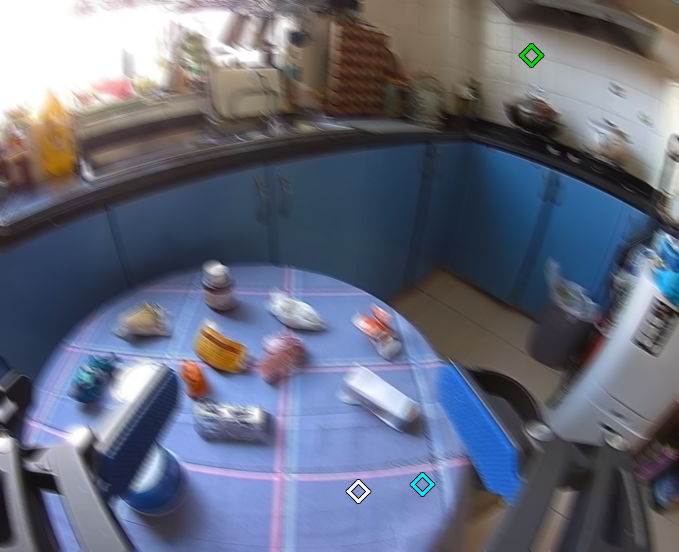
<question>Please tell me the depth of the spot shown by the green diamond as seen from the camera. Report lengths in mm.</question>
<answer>1279 millimetres</answer>
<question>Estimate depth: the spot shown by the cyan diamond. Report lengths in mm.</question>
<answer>276 millimetres</answer>
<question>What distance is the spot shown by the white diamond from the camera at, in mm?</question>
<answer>270 millimetres</answer>
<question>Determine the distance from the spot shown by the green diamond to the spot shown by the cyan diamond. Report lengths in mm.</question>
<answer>2074 millimetres</answer>
